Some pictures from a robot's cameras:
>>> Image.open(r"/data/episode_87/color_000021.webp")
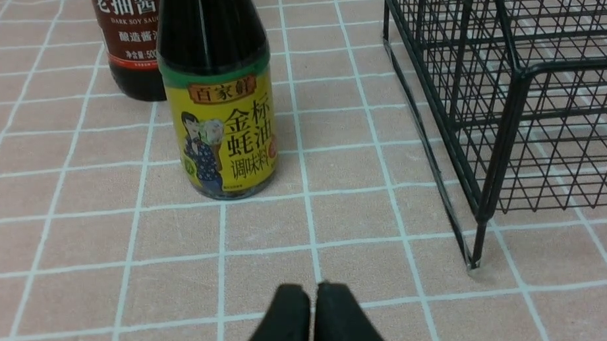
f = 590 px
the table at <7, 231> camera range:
32.0 cm
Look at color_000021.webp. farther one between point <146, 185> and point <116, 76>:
point <116, 76>
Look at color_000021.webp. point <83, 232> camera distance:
31.8 cm
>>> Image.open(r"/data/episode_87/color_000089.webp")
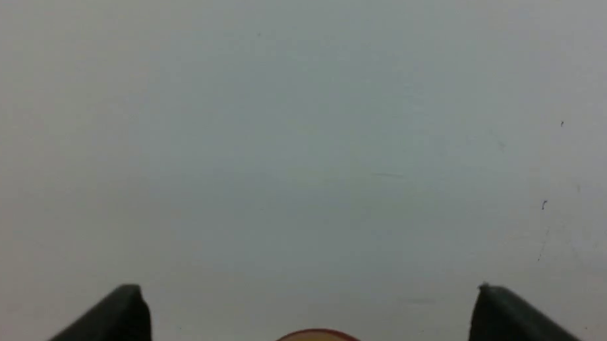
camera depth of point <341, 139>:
27.3 cm
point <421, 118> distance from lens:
26.6 cm
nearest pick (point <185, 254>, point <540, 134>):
point <540, 134>
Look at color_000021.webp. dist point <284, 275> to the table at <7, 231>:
15.4 cm
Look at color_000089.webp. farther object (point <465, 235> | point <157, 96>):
point <465, 235>
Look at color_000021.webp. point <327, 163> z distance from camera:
35.6 cm
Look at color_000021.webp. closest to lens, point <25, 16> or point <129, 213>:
point <129, 213>
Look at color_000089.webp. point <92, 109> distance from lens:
26.4 cm
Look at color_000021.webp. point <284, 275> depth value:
29.2 cm
